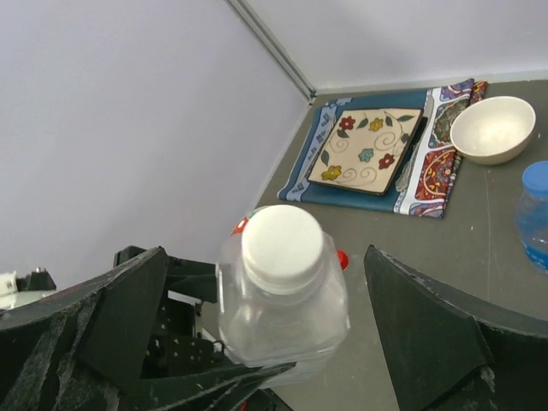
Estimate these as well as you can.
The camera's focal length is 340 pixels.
Operator: In the camera image, if the gripper moves a little to the right, is it moving away from or toward the blue cap at [538, 177]?
Robot: toward
Operator: In the camera view, is neither 'the gripper is right of the blue-tinted bottle at [534, 221]' nor 'the blue-tinted bottle at [534, 221] is left of the gripper' false?
Robot: no
Operator: If a hook dragged the blue cap at [538, 177] horizontally until it lined up with the picture's centre, would it move left or right?
Robot: left
